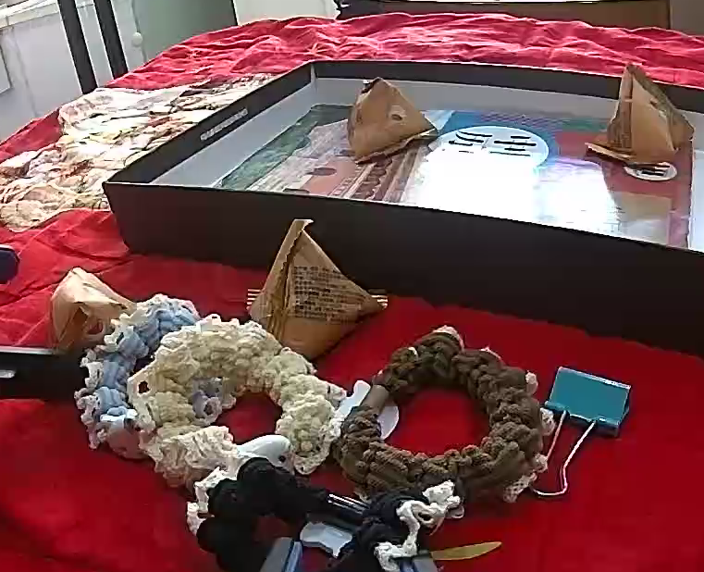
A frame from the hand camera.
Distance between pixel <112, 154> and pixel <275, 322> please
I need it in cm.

about 33.5 cm

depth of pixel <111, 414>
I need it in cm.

about 22.2 cm

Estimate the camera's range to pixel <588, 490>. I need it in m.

about 0.189 m

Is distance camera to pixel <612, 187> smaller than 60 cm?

yep

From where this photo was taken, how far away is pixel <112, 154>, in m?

about 0.521 m

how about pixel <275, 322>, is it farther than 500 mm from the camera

nope

